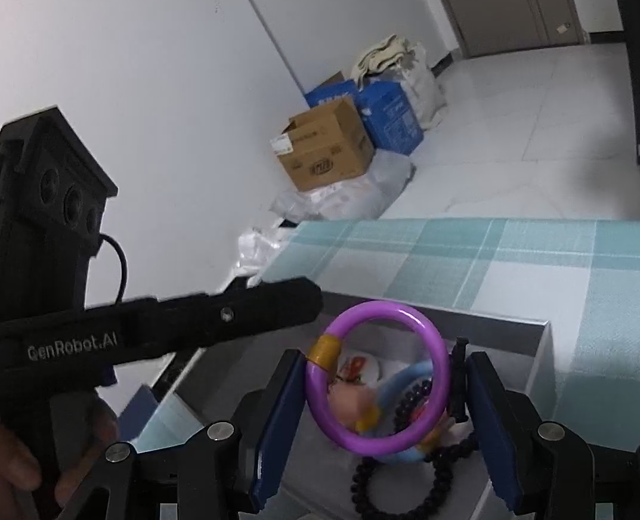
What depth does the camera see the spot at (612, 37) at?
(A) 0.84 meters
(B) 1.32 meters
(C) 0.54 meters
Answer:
B
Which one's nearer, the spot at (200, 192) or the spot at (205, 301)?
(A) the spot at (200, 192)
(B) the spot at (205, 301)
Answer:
B
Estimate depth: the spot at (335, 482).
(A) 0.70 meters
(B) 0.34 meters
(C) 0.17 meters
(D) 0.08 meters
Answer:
C
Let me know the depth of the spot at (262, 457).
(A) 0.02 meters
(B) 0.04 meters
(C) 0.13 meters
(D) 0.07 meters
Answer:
D
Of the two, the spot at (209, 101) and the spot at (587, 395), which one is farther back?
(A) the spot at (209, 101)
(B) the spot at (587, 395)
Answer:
A
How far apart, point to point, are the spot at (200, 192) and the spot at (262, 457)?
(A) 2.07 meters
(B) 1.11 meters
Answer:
B
